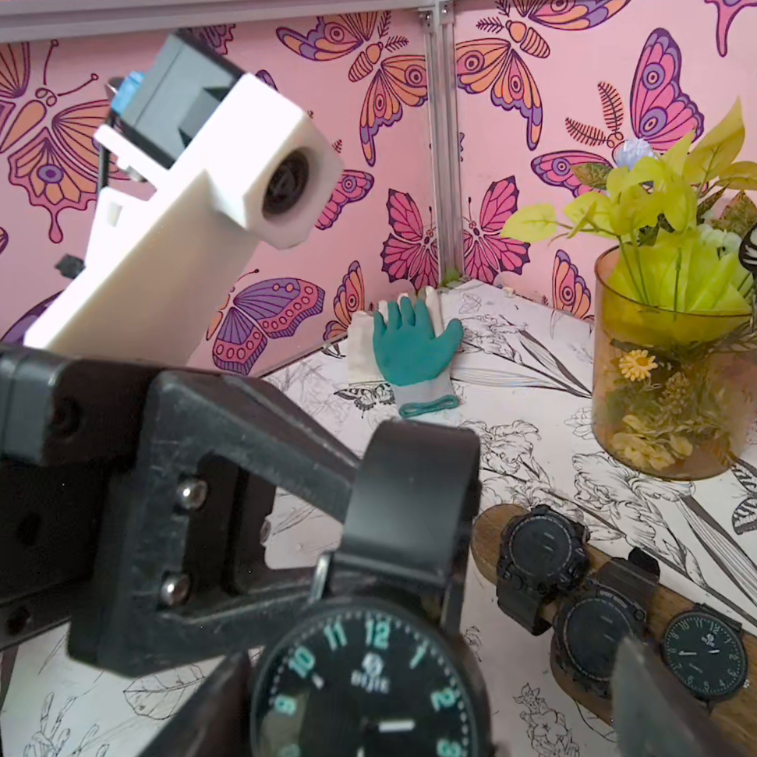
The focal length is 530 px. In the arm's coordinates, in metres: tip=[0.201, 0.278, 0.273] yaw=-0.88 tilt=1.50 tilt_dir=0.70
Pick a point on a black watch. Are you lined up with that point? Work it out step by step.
Black watch: pixel (371, 721)
Spot straight below the gripper: (437, 679)
Gap right in the picture ≈ -0.008 m
Gap up in the picture ≈ -0.016 m
Picture right, in the arm's axes = (cos(yaw), sin(yaw)) = (cos(-0.88), sin(-0.88)) = (0.637, -0.771)
Picture up, in the arm's axes = (-sin(yaw), cos(yaw)) = (0.771, 0.637)
Move = gap right × picture right + gap up × picture up = -0.008 × (0.637, -0.771) + (-0.016) × (0.771, 0.637) = (-0.017, -0.004) m
Target = tip + move = (0.201, 0.278) + (-0.017, -0.004) = (0.184, 0.274) m
Length of the move = √((-0.017)² + (-0.004)²) = 0.017 m
Lined up (within 0.02 m)? 0.017 < 0.02, so yes
